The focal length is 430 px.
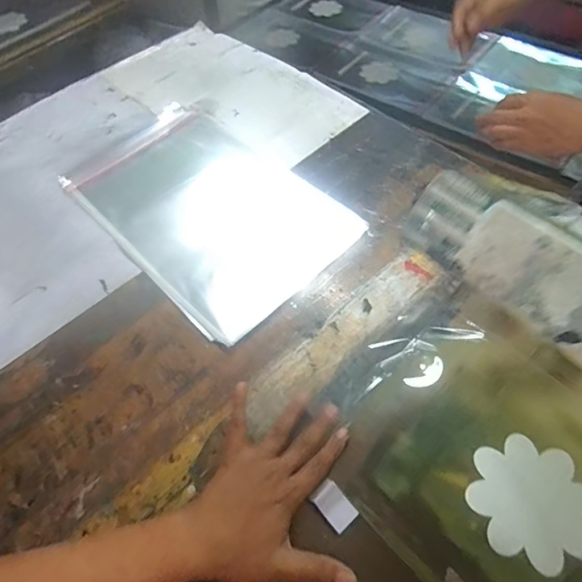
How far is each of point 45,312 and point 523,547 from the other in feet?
1.933

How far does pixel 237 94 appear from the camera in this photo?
2.525ft

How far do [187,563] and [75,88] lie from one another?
84.6 centimetres

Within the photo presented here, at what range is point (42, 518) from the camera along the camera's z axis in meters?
0.433

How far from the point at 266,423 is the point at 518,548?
259 millimetres

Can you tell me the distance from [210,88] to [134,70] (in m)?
0.177

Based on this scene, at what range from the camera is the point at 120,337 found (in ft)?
1.757

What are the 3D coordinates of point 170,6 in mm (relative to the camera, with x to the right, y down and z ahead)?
(-390, -923, 1408)

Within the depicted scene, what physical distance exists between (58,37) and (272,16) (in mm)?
744

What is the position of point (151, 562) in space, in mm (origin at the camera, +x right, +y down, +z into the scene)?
(-108, 210, 335)

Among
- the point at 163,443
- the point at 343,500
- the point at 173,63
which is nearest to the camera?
the point at 343,500

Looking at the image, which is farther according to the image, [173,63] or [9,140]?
[173,63]

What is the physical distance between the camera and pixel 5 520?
435mm

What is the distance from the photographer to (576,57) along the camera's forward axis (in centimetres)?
133.1

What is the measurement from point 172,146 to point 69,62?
35.41 inches

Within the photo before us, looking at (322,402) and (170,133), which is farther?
(170,133)

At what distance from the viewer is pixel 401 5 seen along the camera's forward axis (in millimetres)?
1573

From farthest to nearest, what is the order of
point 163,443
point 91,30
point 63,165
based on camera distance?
point 91,30, point 63,165, point 163,443

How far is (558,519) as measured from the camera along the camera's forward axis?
15.66 inches

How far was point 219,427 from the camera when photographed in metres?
0.466

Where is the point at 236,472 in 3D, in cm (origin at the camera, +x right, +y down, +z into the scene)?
(-5.0, 16.6, 39.6)

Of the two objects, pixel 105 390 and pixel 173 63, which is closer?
pixel 105 390

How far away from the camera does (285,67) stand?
2.626 ft
